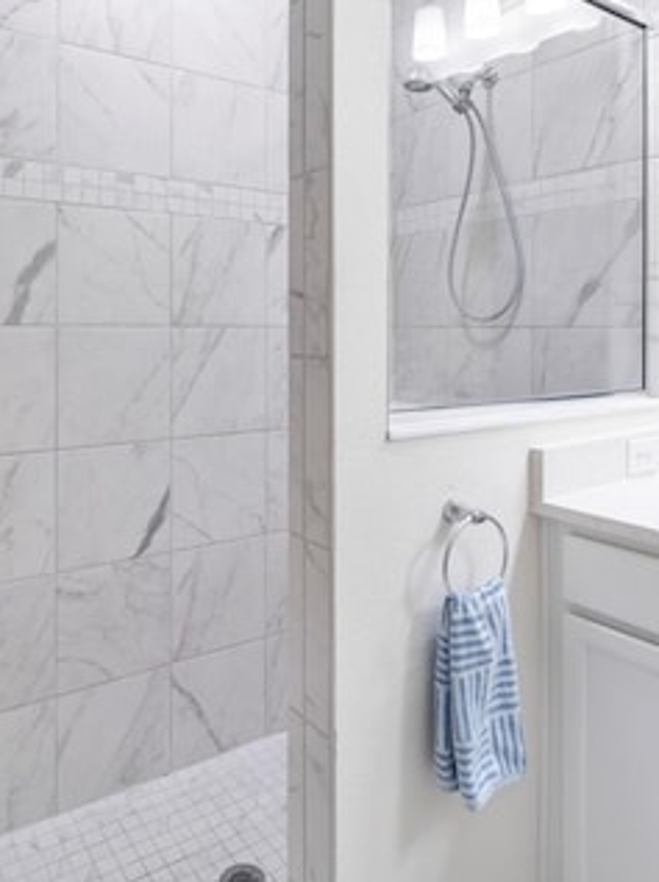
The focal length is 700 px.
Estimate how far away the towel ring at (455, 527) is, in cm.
133.3
